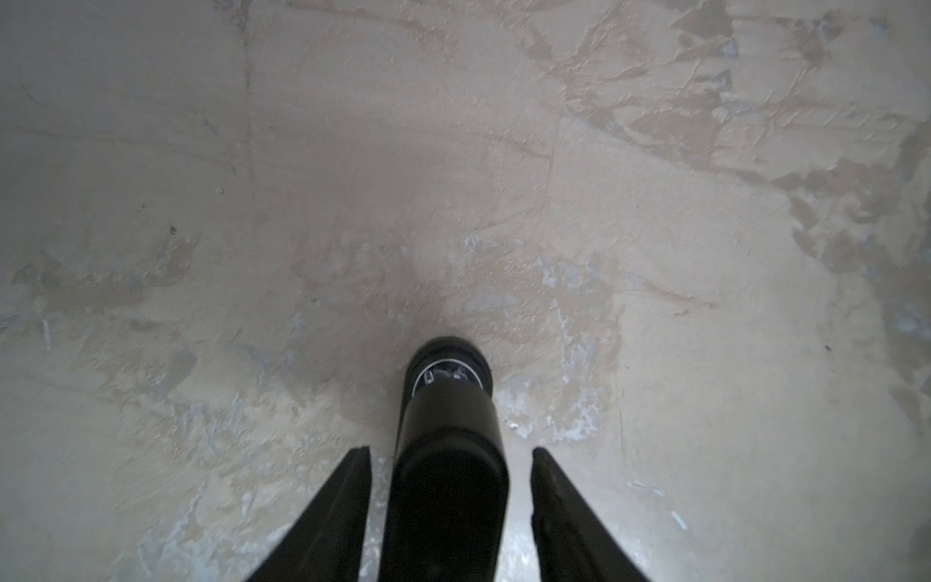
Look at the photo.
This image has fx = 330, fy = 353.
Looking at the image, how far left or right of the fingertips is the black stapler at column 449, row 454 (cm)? right by 0.1
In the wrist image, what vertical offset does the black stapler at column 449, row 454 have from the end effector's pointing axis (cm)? up by 2.4
